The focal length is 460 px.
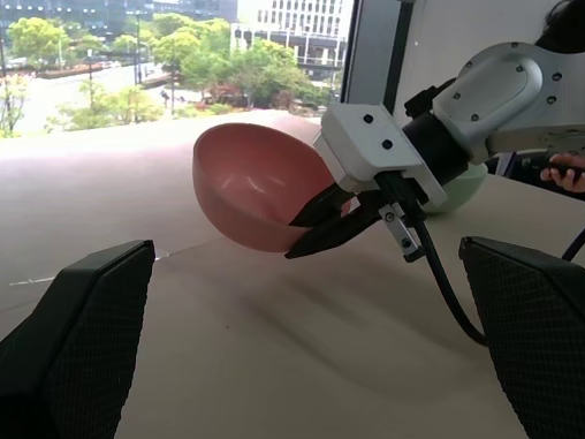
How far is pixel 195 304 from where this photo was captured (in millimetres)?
309

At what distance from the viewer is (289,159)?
1.266 feet

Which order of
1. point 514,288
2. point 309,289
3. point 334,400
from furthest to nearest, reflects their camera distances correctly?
point 309,289, point 334,400, point 514,288

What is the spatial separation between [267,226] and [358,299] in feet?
0.288

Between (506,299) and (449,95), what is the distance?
21.7 cm

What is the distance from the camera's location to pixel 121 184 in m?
0.509

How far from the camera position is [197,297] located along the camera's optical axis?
316 mm

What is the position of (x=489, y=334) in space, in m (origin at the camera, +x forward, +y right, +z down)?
(0.094, 0.040, 0.023)

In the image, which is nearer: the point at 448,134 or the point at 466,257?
the point at 466,257

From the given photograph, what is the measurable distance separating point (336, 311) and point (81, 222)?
253 millimetres

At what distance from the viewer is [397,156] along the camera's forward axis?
24.9cm

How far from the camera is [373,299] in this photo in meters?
0.336

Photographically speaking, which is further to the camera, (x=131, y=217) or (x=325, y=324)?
(x=131, y=217)

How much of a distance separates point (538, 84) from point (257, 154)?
212mm

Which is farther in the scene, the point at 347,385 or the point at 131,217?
the point at 131,217

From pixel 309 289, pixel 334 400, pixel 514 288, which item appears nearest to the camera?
pixel 514 288

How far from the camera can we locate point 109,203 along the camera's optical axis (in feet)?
1.502

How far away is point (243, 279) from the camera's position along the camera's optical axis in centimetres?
34.2

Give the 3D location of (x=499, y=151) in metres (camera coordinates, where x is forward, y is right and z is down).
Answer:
(0.281, 0.125, -0.041)

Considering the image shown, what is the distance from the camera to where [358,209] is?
0.936ft

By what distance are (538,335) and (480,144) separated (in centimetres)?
21.7

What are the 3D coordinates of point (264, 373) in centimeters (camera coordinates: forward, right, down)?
(25.7, -1.6, 8.7)
